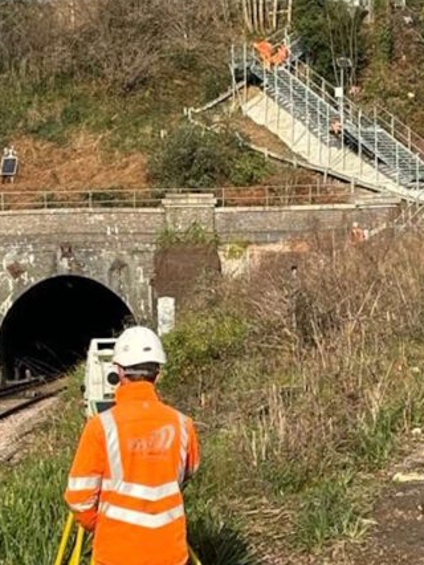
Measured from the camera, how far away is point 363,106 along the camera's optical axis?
150ft

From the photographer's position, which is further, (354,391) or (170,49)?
(170,49)

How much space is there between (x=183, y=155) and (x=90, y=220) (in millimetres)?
7152

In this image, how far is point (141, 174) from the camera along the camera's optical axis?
145 feet

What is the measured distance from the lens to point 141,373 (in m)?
5.33

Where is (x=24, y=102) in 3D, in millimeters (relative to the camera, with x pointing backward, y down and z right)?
(-50038, -7095, -7476)

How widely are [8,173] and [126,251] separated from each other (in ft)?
35.2

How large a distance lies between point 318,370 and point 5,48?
142ft

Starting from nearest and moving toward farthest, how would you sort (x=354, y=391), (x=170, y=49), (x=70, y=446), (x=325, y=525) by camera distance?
(x=325, y=525) → (x=354, y=391) → (x=70, y=446) → (x=170, y=49)

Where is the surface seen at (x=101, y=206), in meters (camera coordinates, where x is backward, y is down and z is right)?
(-40.44, -2.44, -3.59)

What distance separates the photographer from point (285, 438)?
9.63 m

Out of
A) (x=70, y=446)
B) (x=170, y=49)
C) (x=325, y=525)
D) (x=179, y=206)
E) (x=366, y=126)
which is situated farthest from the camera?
(x=170, y=49)

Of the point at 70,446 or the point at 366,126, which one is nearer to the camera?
the point at 70,446

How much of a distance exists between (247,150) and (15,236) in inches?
417

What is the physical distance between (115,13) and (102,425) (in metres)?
49.0

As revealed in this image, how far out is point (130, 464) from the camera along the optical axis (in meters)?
5.16

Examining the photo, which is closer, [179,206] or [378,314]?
[378,314]

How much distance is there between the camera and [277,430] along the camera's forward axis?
9.74 metres

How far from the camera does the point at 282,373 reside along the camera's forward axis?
12998 millimetres

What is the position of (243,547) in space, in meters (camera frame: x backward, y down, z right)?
(-7.97, 1.73, 0.21)

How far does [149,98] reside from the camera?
1944 inches

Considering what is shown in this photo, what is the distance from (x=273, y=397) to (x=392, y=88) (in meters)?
36.8

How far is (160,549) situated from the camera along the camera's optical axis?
512 centimetres
